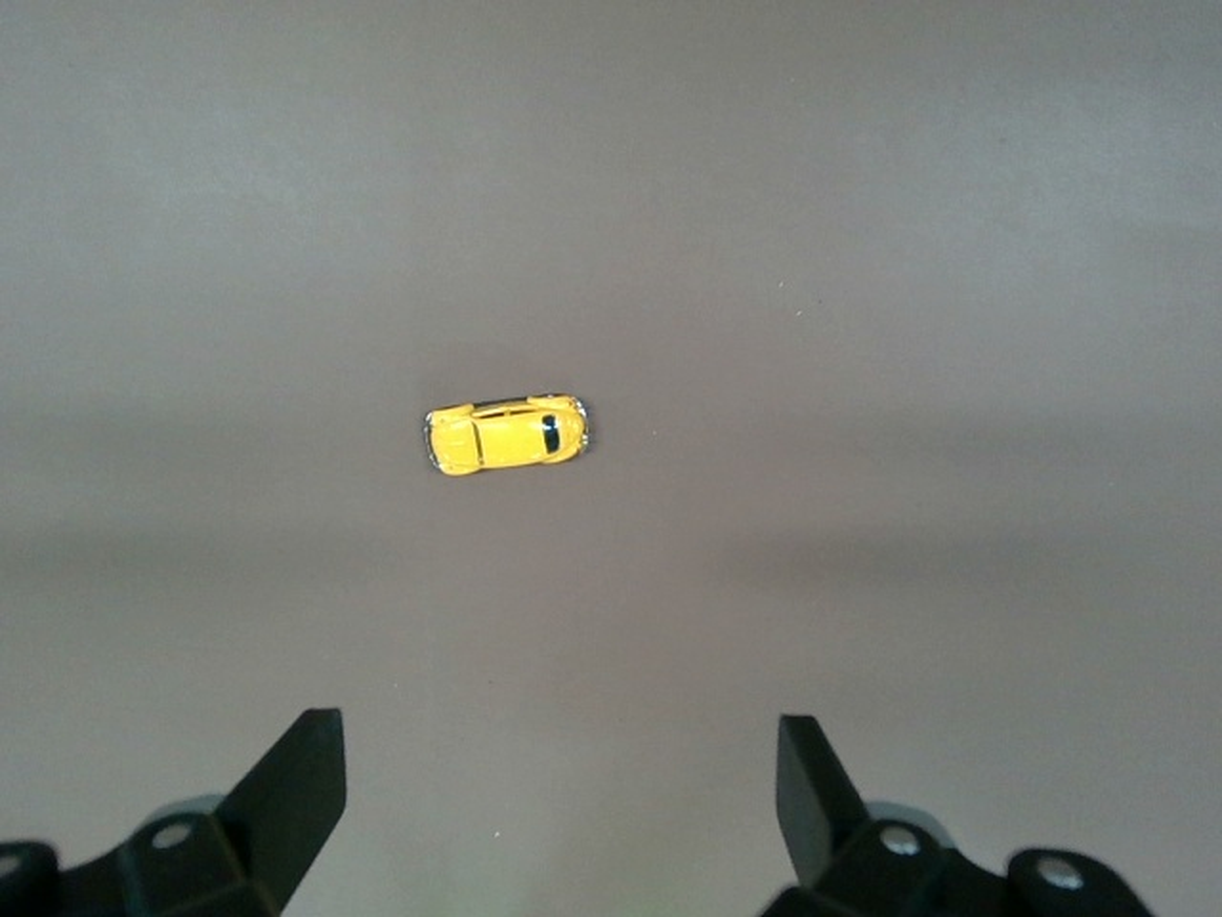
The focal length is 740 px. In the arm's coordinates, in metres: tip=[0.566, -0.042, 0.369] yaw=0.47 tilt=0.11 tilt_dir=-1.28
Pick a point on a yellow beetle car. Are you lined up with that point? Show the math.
Yellow beetle car: at (541, 428)
Spot straight below the gripper: (605, 430)
Offset right in the picture ≈ -0.041 m
Offset up in the picture ≈ 0.007 m
Picture right, in the arm's axes = (cos(yaw), sin(yaw)) = (cos(0.47), sin(0.47)) = (0.892, 0.453)
Picture up, in the arm's axes = (-sin(yaw), cos(yaw)) = (-0.453, 0.892)
Move = offset right × picture right + offset up × picture up = -0.041 × (0.892, 0.453) + 0.007 × (-0.453, 0.892) = (-0.040, -0.012) m
Target = tip + move = (0.566, -0.042) + (-0.040, -0.012) = (0.526, -0.054) m
Distance to move = √((-0.040)² + (-0.012)²) = 0.042 m
Lined up (within 0.02 m)? 0.042 ≥ 0.02, so no
